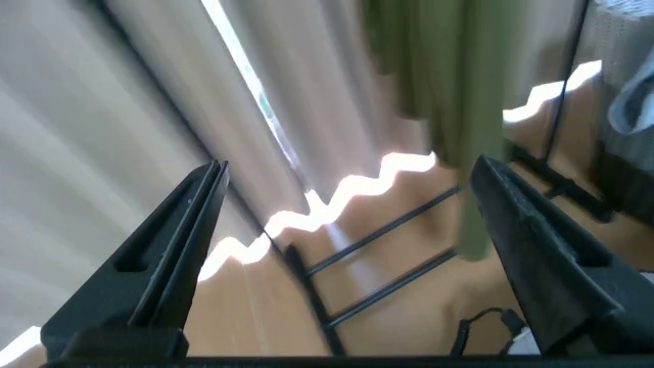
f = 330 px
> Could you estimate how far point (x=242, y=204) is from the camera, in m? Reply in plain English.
Point (x=242, y=204) has a depth from the camera of 0.890 metres.
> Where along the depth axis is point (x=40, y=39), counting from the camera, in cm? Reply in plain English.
The distance between the lens and point (x=40, y=39) is 50.5 centimetres.
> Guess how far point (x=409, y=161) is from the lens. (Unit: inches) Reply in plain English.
The camera is separated from point (x=409, y=161) by 39.7 inches.
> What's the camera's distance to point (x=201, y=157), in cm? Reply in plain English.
Point (x=201, y=157) appears at a camera distance of 72.2 centimetres.
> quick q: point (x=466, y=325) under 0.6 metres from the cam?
no
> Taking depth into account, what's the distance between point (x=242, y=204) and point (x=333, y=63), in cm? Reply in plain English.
Point (x=333, y=63) lies at a distance from point (x=242, y=204) of about 43.4 centimetres.
